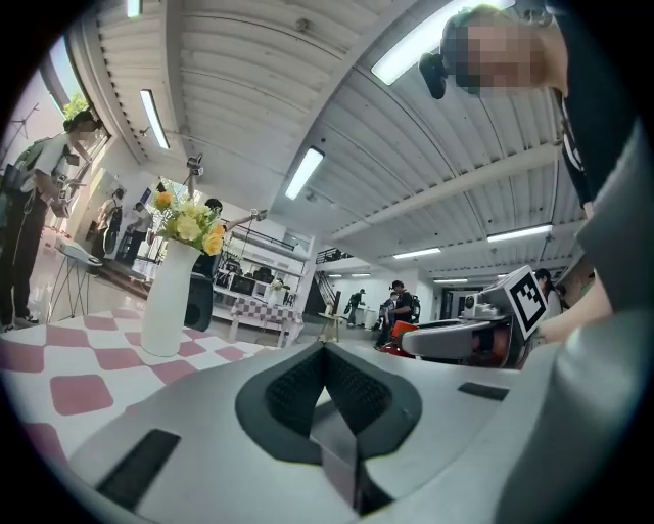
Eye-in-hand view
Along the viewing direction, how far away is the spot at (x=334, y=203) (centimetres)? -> 279.3 cm
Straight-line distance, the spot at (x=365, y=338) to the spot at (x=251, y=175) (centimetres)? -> 516.0 cm
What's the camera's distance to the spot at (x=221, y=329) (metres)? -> 2.310 m
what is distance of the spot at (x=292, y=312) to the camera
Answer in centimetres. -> 194.0 cm
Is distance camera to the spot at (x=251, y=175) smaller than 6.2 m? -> Yes
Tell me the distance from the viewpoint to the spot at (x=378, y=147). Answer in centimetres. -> 168.0 cm
